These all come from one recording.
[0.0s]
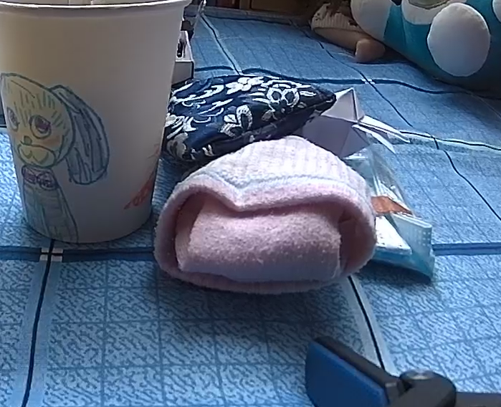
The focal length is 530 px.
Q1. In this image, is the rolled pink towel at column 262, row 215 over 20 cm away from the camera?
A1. No.

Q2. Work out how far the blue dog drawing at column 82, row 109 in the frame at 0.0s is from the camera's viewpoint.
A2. It's about 16.3 cm away.

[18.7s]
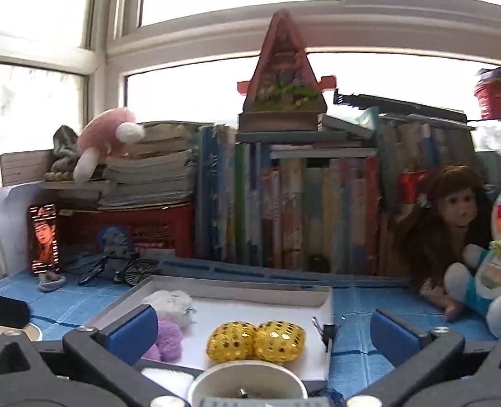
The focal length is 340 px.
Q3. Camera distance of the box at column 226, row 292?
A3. I'd estimate 51.9 cm.

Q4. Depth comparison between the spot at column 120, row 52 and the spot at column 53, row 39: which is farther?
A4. The spot at column 120, row 52 is more distant.

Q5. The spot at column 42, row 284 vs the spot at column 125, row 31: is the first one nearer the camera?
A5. Yes.

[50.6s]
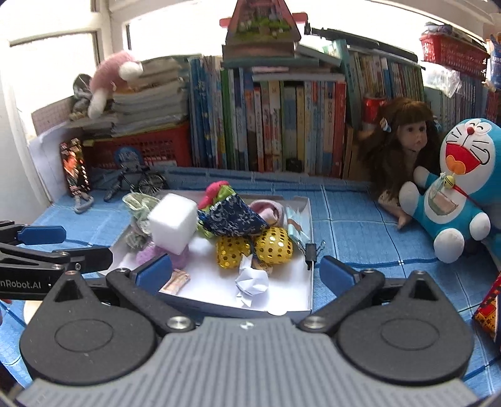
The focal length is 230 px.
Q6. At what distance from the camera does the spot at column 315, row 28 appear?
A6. The camera is 43.6 cm from the spot at column 315, row 28.

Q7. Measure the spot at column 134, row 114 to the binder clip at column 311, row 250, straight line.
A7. Close to 49.1 cm.

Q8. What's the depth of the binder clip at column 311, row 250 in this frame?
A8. Estimated at 29.7 cm.

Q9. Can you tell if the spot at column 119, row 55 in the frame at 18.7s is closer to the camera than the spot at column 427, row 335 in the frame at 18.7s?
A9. No.

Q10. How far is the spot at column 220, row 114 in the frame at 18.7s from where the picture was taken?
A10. Its depth is about 83.7 cm.

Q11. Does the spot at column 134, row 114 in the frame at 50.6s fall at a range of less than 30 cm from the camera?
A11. No.

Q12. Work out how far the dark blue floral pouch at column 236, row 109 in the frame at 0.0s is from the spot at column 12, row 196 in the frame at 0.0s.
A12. Straight line: 10.1 cm.

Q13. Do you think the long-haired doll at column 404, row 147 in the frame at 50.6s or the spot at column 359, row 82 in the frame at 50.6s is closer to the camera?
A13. Should be the long-haired doll at column 404, row 147 in the frame at 50.6s.

